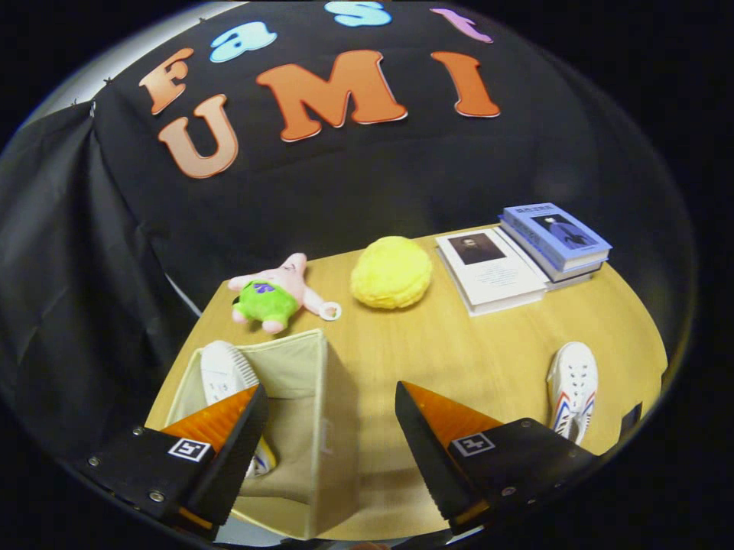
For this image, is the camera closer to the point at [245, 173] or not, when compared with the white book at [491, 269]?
No.

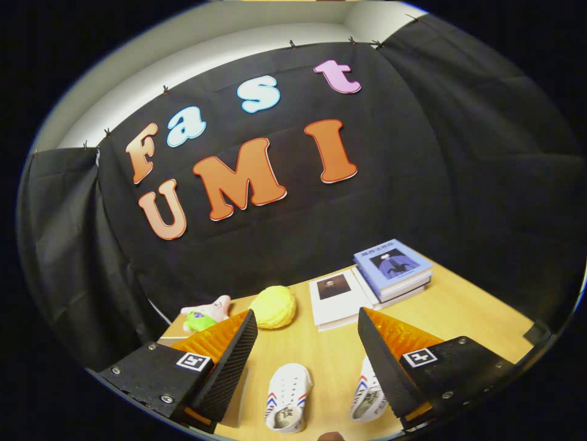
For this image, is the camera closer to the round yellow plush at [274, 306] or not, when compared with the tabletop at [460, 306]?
No.

